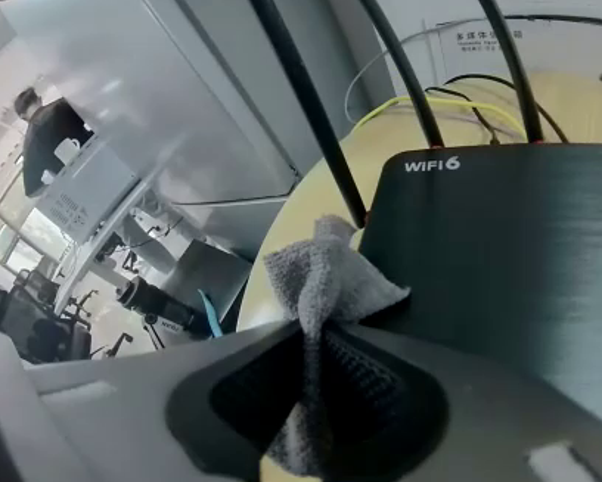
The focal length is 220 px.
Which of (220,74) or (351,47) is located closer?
(220,74)

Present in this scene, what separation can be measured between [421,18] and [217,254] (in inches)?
30.31

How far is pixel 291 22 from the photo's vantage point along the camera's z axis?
0.299 metres

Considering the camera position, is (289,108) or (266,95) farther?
(289,108)

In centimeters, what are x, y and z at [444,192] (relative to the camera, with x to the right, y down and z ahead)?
(9.0, -2.9, 12.2)

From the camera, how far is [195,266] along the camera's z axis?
71.8cm

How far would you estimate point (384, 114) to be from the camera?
27.9cm

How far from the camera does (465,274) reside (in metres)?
0.094

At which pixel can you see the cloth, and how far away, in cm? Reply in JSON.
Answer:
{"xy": [320, 279], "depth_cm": 11.1}

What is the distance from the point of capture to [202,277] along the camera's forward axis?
664 mm

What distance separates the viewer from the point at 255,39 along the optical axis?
0.243m

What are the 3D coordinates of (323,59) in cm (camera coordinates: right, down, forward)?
(4.9, -40.4, 40.0)

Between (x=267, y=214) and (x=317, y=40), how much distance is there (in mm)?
403

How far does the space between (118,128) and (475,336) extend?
0.632 m

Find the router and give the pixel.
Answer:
(545, 270)

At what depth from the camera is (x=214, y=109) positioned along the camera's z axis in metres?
0.234

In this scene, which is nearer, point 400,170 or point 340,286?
point 340,286

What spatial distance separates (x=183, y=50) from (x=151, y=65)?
69mm

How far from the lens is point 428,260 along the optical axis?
0.108 metres
